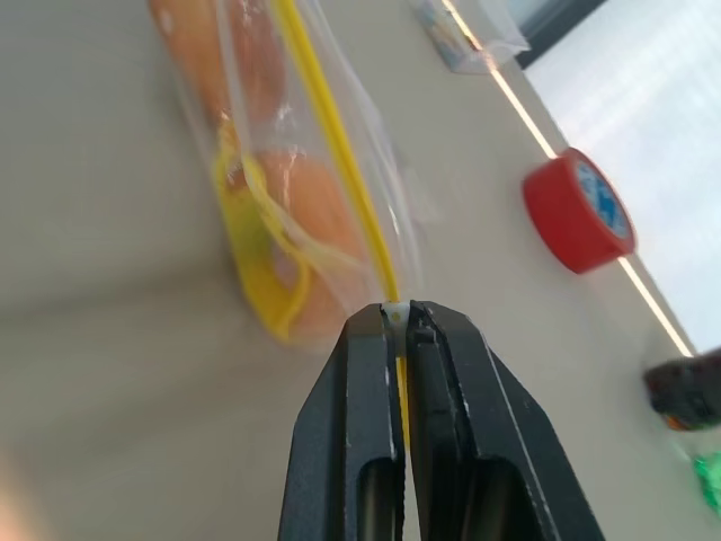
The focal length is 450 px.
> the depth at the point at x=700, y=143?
Looks like 66.1 cm.
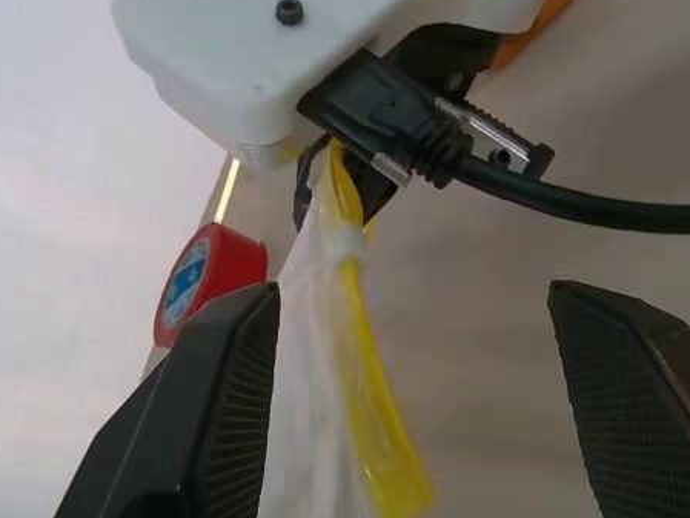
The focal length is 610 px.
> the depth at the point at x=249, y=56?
Looks like 11.9 cm.
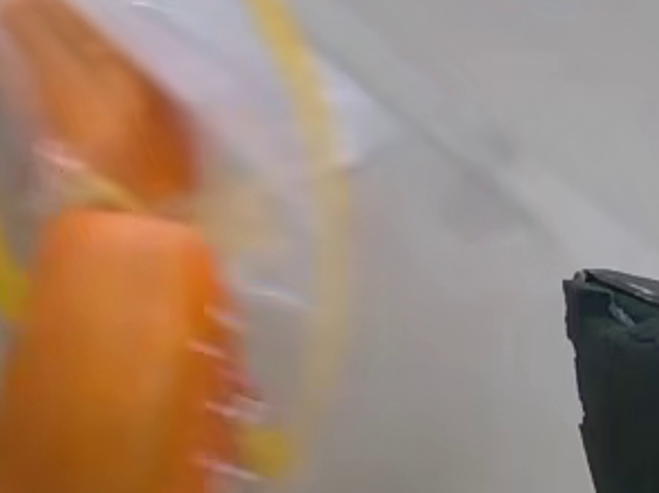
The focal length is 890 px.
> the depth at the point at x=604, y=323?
Looks like 9.7 cm.
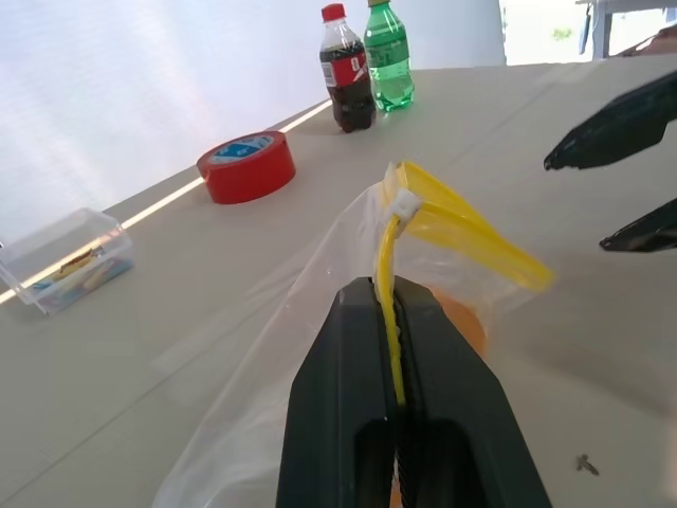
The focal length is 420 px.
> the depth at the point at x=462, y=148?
Looks like 46.2 cm.
